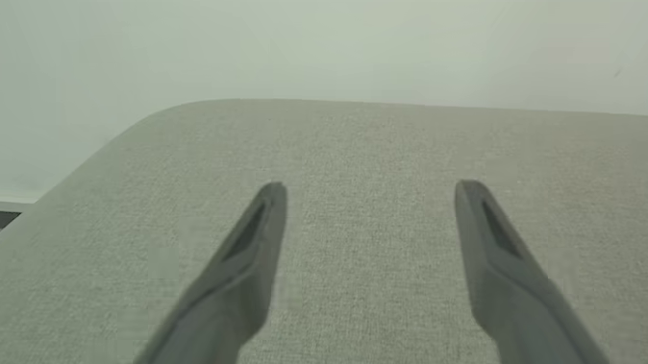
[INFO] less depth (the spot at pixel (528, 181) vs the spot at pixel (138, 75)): the spot at pixel (528, 181)
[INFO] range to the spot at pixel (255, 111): 20.2 inches
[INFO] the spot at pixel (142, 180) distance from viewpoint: 15.8 inches
